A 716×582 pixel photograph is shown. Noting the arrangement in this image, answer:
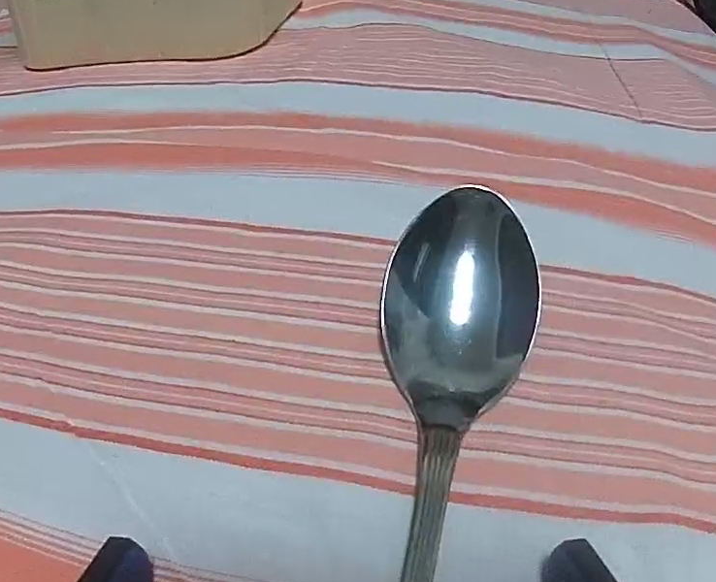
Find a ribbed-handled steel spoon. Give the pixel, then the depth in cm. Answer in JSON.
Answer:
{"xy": [434, 468], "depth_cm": 12.3}

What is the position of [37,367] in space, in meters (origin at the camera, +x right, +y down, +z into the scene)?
(-0.086, 0.018, 0.144)

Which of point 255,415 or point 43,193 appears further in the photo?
point 43,193

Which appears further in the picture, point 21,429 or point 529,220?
point 529,220

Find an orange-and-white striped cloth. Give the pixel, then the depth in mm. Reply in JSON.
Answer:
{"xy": [63, 312], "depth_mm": 158}

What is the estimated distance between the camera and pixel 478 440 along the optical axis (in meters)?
0.130

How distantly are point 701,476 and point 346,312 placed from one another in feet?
0.331

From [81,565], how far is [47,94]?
0.831 ft

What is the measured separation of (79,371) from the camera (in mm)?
143

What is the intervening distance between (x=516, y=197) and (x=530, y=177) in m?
0.015

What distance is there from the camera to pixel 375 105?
0.243 metres

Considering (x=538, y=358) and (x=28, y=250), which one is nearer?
(x=538, y=358)

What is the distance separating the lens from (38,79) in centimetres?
28.7

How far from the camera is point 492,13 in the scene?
1.144 ft

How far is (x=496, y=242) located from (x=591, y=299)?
0.040m

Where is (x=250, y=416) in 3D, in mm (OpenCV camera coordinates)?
(-25, 29, 135)

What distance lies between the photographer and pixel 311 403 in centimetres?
13.7

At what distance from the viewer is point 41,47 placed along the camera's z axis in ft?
0.954

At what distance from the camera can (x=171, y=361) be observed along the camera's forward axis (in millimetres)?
146
